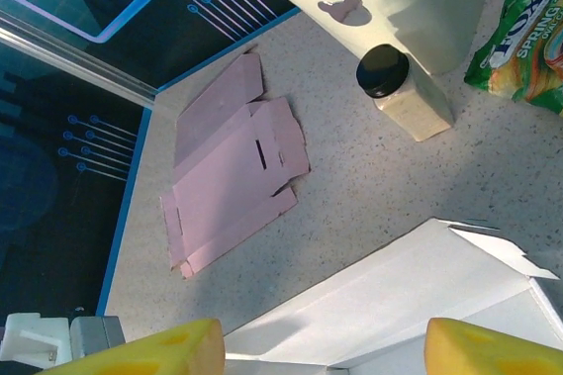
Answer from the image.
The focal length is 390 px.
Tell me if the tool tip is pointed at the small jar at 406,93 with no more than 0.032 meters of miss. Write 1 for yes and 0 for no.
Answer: 0
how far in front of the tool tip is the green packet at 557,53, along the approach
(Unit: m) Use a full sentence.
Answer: The approach-axis offset between the TCP and the green packet at 557,53 is 0.242 meters.
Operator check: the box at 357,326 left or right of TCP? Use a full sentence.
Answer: The box at 357,326 lies to the gripper's right.
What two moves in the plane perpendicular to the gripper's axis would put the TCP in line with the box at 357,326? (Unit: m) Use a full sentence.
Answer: To center the box at 357,326 on the tool axis, the gripper moves 0.027 meters to the right and 0.137 meters down.
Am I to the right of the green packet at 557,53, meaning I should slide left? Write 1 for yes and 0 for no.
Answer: 0
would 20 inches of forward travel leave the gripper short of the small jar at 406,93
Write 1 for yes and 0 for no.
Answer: 0
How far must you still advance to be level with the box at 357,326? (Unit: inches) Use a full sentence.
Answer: The fingertips would come level with the box at 357,326 after a forward move of 5.5 inches.
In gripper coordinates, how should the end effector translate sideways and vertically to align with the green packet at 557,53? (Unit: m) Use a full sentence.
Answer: In the gripper's own frame, pointing the fingers straight at the green packet at 557,53 calls for a shift of 0.180 meters to the right and 0.039 meters up.
